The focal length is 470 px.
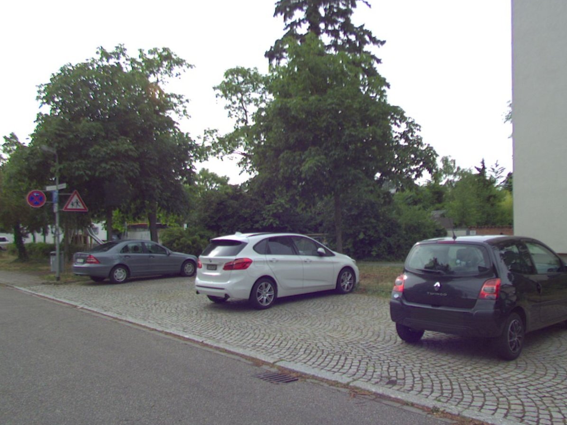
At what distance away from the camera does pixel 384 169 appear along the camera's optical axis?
13551 mm

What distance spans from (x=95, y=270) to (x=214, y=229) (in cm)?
1426

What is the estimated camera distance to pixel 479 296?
218 inches

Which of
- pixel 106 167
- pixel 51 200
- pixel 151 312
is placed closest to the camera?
pixel 151 312

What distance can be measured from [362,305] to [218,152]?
18536 mm

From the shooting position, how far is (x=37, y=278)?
18921 millimetres

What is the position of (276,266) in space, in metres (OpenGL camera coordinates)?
(-0.14, -1.11, -10.00)

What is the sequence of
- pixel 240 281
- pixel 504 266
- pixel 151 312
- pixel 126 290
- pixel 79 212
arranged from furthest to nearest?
1. pixel 79 212
2. pixel 126 290
3. pixel 151 312
4. pixel 240 281
5. pixel 504 266

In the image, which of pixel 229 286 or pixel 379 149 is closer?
pixel 229 286

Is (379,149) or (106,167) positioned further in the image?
(106,167)

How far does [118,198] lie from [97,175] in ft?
16.0

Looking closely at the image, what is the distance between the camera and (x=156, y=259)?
16.5 m

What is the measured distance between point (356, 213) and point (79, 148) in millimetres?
12119

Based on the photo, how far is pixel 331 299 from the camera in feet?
35.9

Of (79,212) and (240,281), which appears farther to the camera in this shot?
(79,212)

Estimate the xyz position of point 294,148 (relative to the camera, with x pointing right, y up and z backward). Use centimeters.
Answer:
(35, 199, -1530)

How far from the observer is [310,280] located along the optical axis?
10675 mm

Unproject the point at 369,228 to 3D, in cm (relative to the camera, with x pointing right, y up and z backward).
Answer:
(409, -75, -2250)

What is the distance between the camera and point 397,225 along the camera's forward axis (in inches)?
945

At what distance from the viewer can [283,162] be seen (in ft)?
45.3

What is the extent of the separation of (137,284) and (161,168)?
4.73 meters

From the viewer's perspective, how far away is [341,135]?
13487 millimetres

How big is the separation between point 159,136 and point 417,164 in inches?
431
